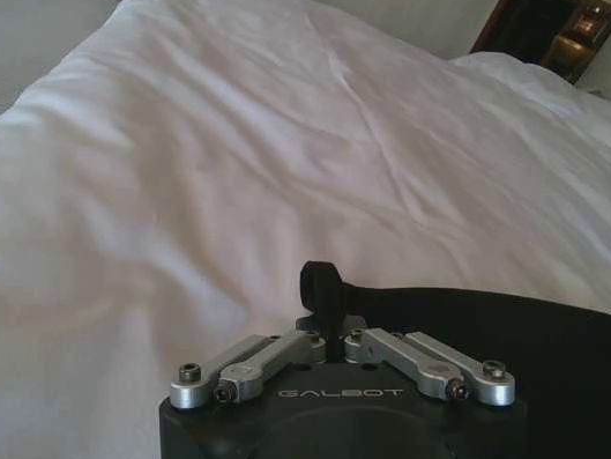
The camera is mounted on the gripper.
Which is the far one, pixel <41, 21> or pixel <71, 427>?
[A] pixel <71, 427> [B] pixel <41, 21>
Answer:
B
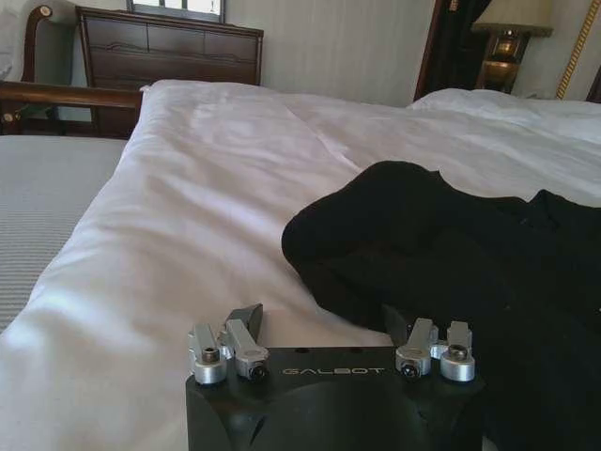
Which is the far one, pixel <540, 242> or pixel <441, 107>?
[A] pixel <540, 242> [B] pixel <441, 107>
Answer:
B
